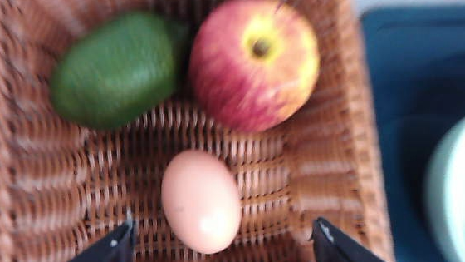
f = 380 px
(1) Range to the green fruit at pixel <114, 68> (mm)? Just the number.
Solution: 191
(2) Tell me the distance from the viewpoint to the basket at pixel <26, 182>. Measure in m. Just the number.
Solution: 0.193
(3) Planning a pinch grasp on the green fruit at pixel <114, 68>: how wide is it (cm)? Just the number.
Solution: 5.0
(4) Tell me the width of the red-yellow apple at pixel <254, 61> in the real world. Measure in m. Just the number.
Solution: 0.068
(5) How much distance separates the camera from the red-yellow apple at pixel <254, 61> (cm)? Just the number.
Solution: 18.7
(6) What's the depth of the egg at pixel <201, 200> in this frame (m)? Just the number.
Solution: 0.204
